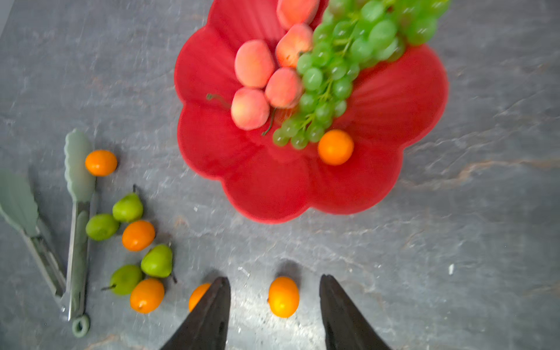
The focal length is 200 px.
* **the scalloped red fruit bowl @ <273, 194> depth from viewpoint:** 0.194 m.
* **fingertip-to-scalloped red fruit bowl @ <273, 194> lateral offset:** 0.003 m to the left.
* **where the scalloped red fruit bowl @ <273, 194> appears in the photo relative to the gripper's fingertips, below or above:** Above.
